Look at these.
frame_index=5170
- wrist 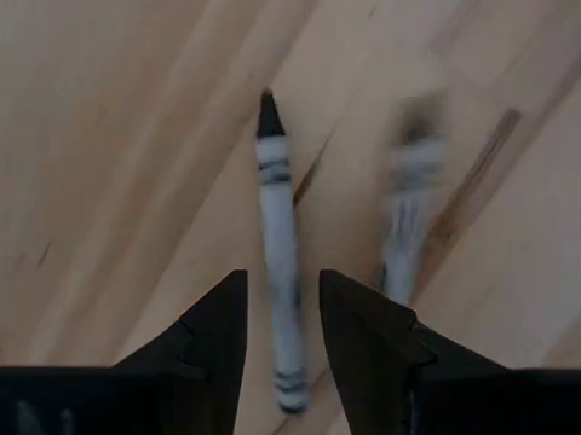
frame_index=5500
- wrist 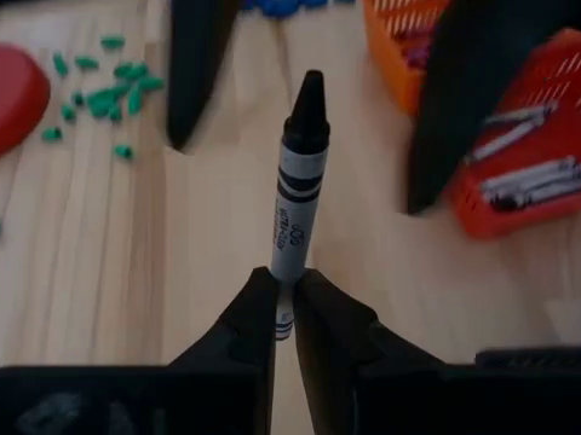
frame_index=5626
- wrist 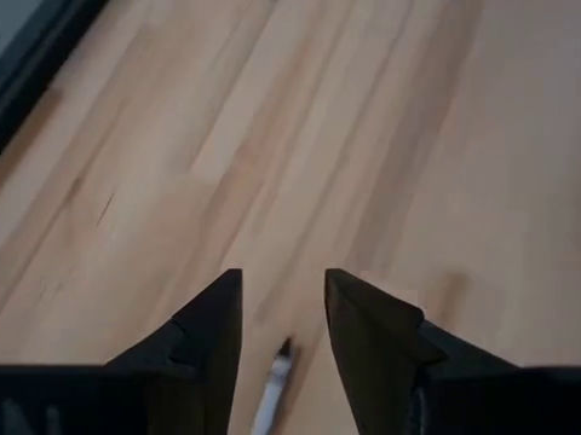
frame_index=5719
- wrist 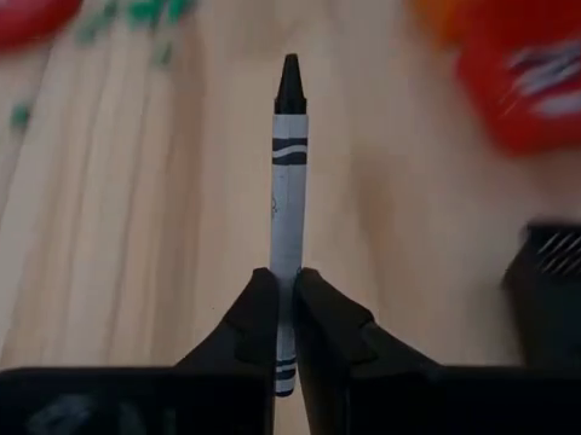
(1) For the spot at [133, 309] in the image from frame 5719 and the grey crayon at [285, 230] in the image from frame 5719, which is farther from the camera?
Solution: the spot at [133, 309] in the image from frame 5719
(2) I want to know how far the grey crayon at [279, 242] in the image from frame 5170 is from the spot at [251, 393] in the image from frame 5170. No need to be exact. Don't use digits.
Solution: five centimetres
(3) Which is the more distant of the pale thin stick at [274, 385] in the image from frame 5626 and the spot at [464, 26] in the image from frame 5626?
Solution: the spot at [464, 26] in the image from frame 5626
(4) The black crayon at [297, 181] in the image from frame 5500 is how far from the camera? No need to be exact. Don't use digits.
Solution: eight centimetres
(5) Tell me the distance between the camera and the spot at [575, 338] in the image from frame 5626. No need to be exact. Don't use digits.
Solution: twenty-three centimetres
